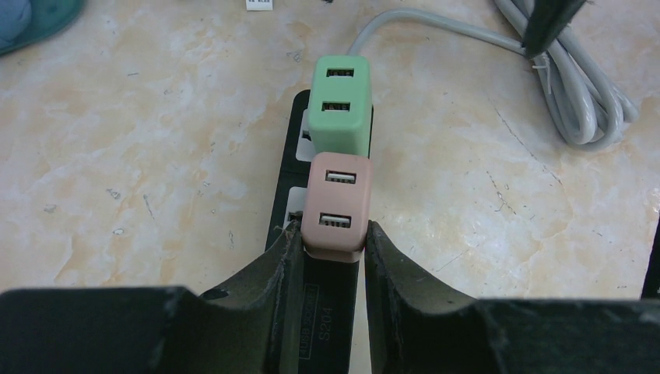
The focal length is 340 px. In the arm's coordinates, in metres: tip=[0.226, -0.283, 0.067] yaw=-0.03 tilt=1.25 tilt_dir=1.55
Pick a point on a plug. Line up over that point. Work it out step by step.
Plug: pixel (335, 217)
Going straight down, the gripper lands at: (335, 230)
Error right in the image ≈ 0.000 m
Error up in the image ≈ -0.001 m
Image right, in the arm's axes = (cos(yaw), sin(yaw)) = (cos(-0.03), sin(-0.03)) = (1.000, -0.030)
Image up, in the arm's axes = (-sin(yaw), cos(yaw)) = (0.030, 1.000)
Move = error right · image right + error up · image up = 0.000 · (1.000, -0.030) + (-0.001) · (0.030, 1.000) = (0.000, -0.001) m
Target = tip + move = (0.226, -0.283) + (0.000, -0.001) = (0.226, -0.284) m
Length of the move = √(0.000² + (-0.001)²) = 0.001 m
Lined up already (within 0.02 m)? 0.001 < 0.02, so yes
